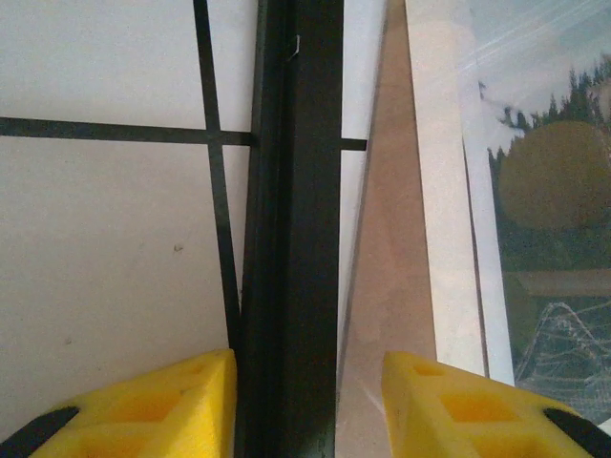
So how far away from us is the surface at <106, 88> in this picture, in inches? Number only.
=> 3
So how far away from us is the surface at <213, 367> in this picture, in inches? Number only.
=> 3
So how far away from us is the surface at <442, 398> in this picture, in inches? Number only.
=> 3
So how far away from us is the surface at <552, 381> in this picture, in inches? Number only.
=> 7
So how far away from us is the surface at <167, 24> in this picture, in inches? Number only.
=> 4
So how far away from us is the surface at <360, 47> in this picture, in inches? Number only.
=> 5
